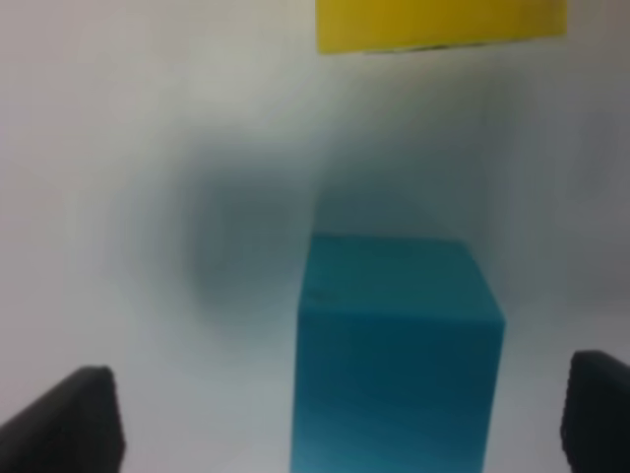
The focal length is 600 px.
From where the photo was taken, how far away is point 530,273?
156 mm

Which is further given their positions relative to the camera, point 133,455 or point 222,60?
point 133,455

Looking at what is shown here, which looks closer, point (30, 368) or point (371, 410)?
point (371, 410)

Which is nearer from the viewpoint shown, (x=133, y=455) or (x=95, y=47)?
(x=95, y=47)

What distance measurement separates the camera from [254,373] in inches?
6.59

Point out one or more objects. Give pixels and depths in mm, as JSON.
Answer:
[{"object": "blue cube", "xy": [394, 345], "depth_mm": 115}, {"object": "yellow cube", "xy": [441, 21], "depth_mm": 101}]

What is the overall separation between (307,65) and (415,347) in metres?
0.071

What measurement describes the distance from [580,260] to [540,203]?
0.019m

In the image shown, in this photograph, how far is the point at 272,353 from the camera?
16.5cm

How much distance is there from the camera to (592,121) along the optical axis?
14.4cm

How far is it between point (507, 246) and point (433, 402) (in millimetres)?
52

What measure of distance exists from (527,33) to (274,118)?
6.4 cm

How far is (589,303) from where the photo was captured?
0.517ft

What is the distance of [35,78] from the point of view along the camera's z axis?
145mm

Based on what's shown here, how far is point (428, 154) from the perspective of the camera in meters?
0.147

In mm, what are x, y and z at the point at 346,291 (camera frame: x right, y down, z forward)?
(6, 11, 122)

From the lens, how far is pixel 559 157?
0.481ft

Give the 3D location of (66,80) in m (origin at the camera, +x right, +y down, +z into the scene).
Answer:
(-0.060, -0.038, 0.145)
